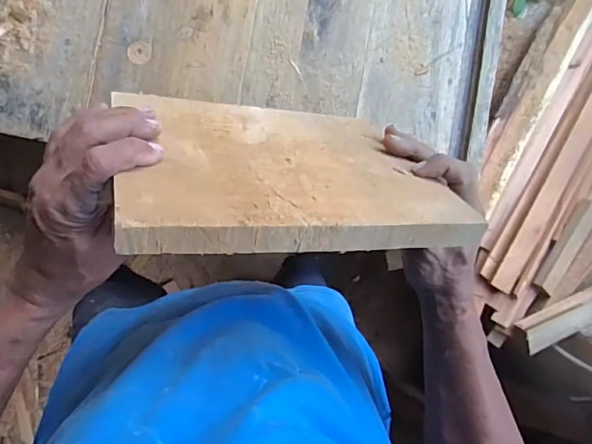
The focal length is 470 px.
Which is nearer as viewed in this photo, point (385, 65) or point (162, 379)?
point (162, 379)

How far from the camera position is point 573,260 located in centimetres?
96.8

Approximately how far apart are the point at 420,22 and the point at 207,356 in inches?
23.56

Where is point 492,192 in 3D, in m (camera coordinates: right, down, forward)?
(0.380, -0.061, 0.925)

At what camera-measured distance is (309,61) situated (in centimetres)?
68.2

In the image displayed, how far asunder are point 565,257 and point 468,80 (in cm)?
44.8

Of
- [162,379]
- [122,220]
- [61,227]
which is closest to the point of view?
[122,220]

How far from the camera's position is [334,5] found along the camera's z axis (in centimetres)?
69.0

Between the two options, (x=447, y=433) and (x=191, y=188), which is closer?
(x=191, y=188)

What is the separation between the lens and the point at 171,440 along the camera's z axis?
27.3cm

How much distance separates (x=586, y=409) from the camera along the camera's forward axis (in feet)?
3.320

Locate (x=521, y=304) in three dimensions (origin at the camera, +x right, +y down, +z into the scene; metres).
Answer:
(0.424, 0.153, 0.922)

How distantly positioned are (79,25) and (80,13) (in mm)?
18

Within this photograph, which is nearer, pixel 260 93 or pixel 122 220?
pixel 122 220

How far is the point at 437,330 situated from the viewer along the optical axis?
430 millimetres

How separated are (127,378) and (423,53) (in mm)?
617

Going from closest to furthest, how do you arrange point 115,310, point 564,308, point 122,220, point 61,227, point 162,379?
point 122,220
point 61,227
point 162,379
point 115,310
point 564,308

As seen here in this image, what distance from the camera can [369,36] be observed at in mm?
696

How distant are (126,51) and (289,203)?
489 mm

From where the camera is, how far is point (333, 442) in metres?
0.336

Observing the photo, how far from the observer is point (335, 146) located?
0.400 m

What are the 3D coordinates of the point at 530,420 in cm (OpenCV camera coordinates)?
(54.1, 45.5, 115.9)

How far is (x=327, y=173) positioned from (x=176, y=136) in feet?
0.384
